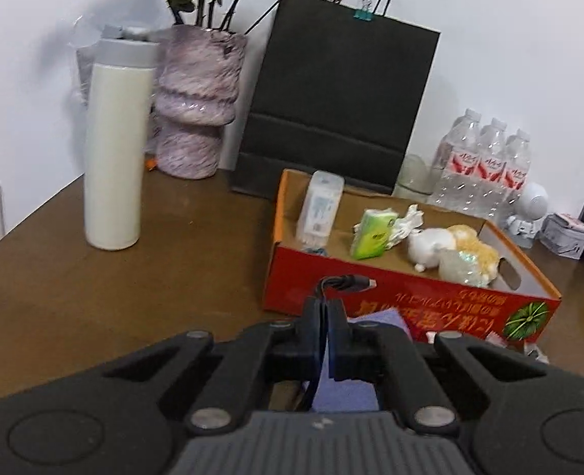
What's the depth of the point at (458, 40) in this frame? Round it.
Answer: approx. 58 centimeters
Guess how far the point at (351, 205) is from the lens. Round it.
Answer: approx. 53 centimeters
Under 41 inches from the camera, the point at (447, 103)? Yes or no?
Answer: yes
